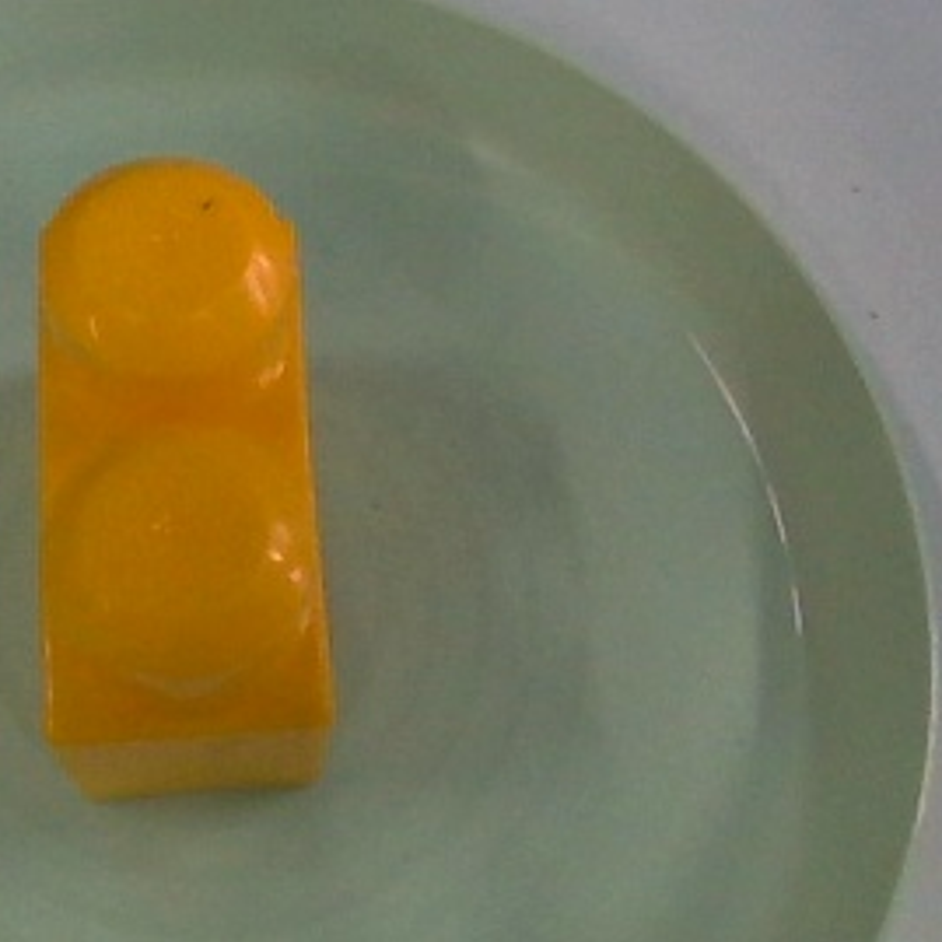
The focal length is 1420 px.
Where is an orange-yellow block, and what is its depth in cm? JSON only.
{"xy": [180, 562], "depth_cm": 13.8}
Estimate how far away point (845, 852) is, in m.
0.182
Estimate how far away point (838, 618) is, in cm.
19.6
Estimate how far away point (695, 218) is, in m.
0.211
